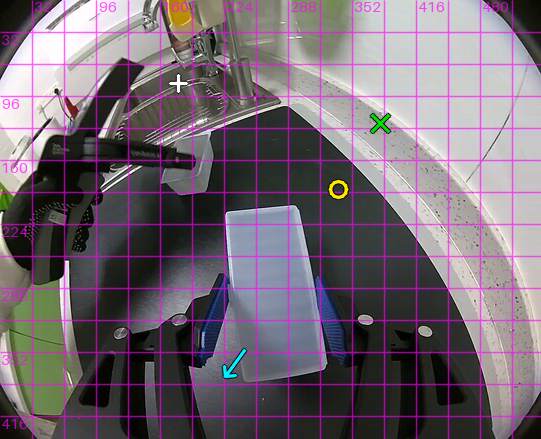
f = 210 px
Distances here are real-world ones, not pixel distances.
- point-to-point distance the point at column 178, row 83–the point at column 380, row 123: 91.8 cm.
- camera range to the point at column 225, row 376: 14.5 cm.
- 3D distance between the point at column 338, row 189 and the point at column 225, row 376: 22.4 cm.
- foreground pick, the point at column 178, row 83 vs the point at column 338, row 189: The point at column 338, row 189.
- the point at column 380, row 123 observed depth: 21.4 cm.
